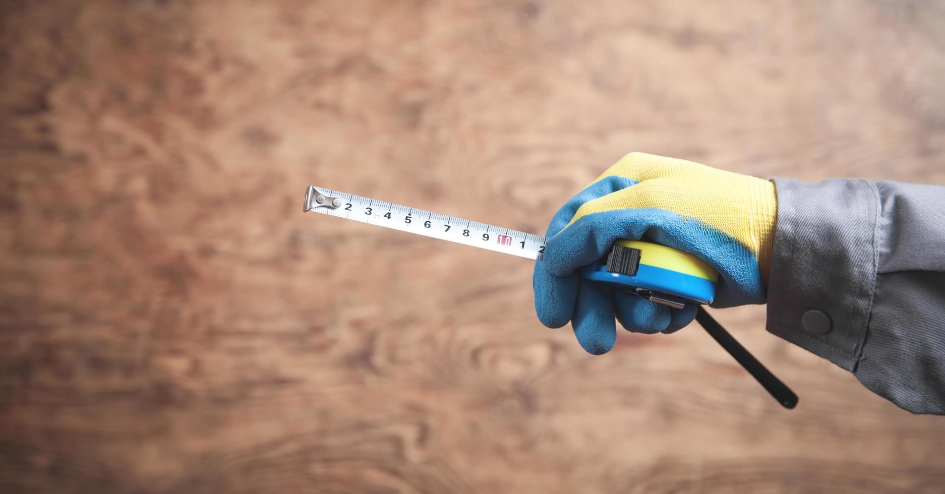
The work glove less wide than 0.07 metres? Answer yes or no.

no

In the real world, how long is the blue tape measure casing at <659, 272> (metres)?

about 0.065 metres

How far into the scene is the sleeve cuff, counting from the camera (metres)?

about 0.286 metres

